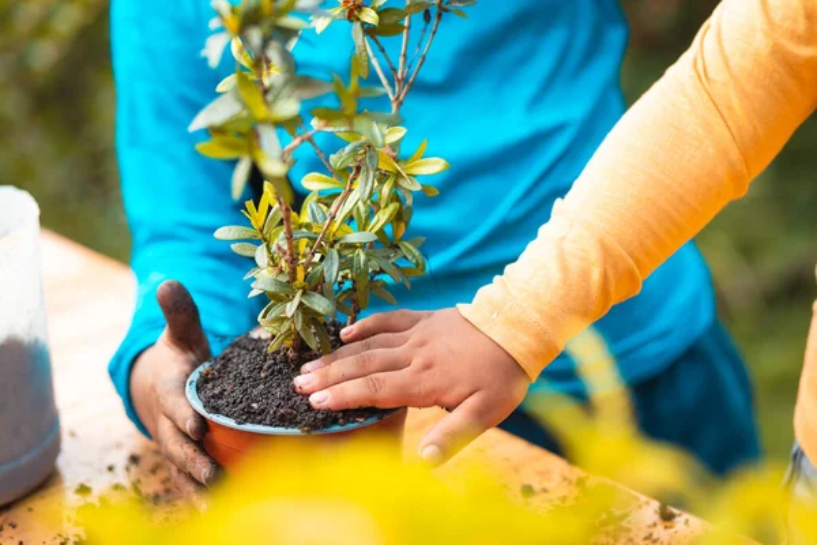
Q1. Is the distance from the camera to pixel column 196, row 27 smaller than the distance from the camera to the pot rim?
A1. No

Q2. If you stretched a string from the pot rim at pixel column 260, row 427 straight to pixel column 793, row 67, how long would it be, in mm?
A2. 372 mm

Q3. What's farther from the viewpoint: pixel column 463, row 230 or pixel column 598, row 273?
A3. Pixel column 463, row 230

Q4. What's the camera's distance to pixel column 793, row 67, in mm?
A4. 742 mm

